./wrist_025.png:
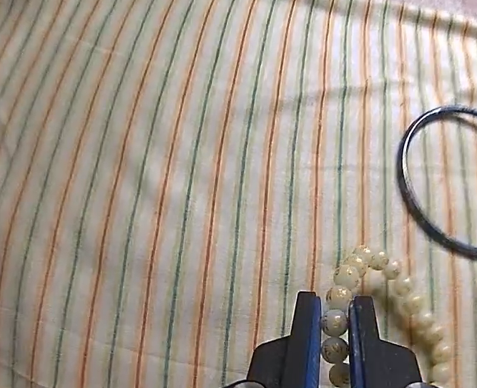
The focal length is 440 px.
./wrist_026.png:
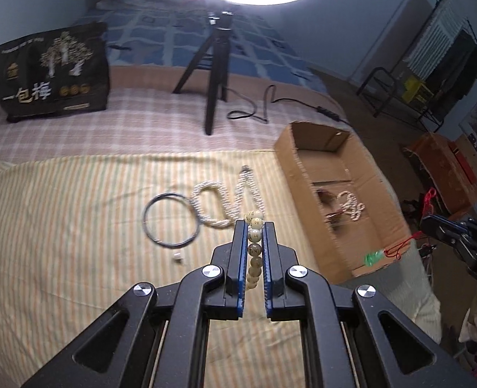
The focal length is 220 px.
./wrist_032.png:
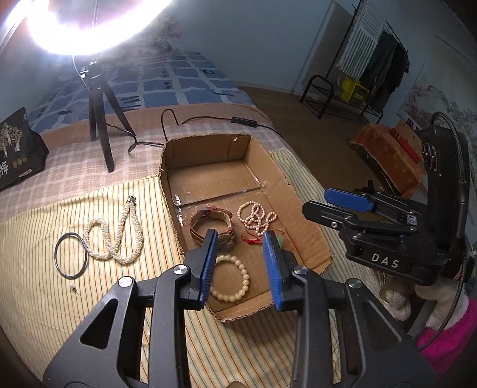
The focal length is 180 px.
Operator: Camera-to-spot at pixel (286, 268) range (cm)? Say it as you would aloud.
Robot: Eight centimetres
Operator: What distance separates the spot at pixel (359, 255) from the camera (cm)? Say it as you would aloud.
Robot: Ten centimetres
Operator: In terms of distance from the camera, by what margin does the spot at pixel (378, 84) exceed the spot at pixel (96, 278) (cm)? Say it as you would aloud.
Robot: One hundred twenty-two centimetres
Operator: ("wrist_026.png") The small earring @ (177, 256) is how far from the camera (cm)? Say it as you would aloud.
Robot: Twenty-four centimetres
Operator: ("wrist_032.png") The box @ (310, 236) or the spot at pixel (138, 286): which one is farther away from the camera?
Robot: The box @ (310, 236)
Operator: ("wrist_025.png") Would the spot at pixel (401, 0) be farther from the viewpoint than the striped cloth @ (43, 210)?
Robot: Yep
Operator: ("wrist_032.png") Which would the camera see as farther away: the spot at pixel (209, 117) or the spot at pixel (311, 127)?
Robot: The spot at pixel (311, 127)
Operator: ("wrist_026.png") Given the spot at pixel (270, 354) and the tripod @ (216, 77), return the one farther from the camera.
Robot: The tripod @ (216, 77)
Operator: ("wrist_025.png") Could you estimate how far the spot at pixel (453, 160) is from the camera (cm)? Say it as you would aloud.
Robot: Seventeen centimetres
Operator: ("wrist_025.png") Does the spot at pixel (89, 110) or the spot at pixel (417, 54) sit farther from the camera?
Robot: The spot at pixel (417, 54)
